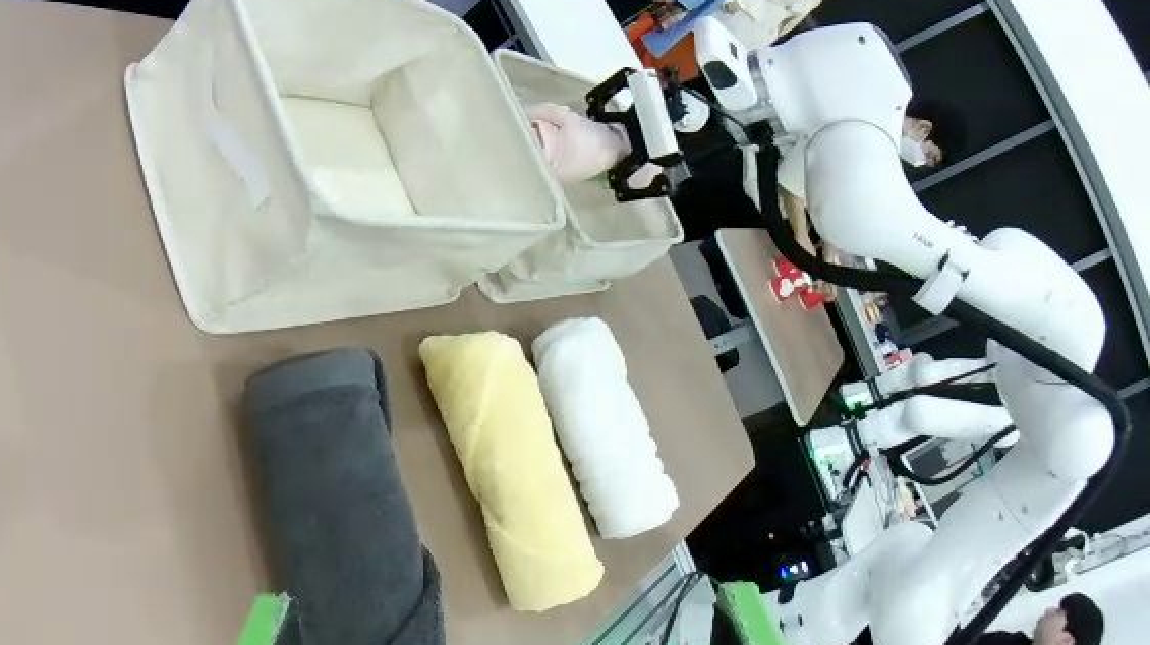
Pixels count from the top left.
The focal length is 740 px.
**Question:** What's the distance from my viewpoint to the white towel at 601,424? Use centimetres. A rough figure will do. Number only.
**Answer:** 66

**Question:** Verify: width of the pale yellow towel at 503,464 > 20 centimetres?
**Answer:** Nope.

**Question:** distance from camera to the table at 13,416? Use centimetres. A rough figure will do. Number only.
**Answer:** 32

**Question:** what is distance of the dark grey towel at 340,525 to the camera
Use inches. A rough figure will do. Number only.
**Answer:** 15

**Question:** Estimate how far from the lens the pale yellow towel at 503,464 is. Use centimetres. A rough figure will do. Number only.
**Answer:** 54

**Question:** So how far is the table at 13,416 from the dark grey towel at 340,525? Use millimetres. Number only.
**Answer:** 186

